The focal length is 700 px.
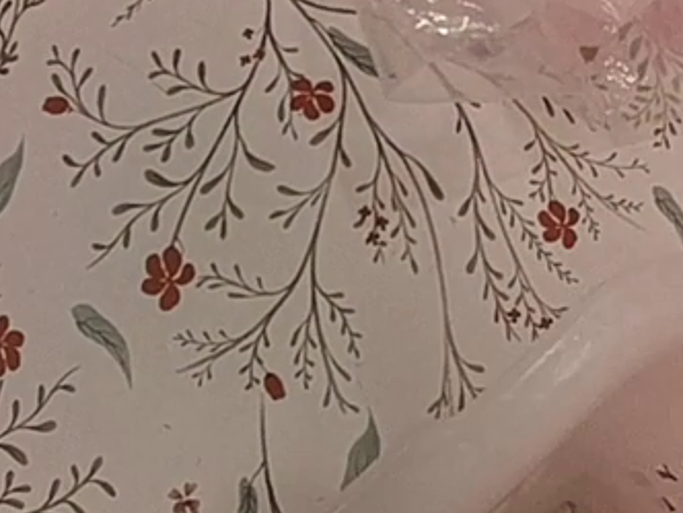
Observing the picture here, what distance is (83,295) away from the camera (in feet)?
0.706

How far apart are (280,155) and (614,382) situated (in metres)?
0.124

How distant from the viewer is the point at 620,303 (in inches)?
7.98

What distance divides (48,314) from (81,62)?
0.090m

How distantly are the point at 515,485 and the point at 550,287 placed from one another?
60 millimetres

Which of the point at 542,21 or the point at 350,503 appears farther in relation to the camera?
the point at 542,21

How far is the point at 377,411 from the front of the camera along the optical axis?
201 millimetres

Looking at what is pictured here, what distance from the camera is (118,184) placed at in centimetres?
22.2

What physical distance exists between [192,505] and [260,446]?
0.093 ft

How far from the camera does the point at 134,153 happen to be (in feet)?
0.735

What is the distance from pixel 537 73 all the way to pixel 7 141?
0.185 meters

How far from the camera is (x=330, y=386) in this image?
0.669ft

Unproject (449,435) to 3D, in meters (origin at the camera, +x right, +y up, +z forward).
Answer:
(0.032, -0.052, 0.198)

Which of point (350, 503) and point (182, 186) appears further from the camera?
point (182, 186)

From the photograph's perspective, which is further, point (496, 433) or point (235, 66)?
point (235, 66)

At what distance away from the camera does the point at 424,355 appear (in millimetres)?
204

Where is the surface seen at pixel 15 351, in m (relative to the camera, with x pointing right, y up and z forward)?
(-0.108, -0.030, 0.213)

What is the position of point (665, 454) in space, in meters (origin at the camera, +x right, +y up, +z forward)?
(0.099, -0.059, 0.192)

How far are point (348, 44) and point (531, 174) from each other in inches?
2.89

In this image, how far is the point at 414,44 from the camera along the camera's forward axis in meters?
0.225

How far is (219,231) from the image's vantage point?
21.6 cm
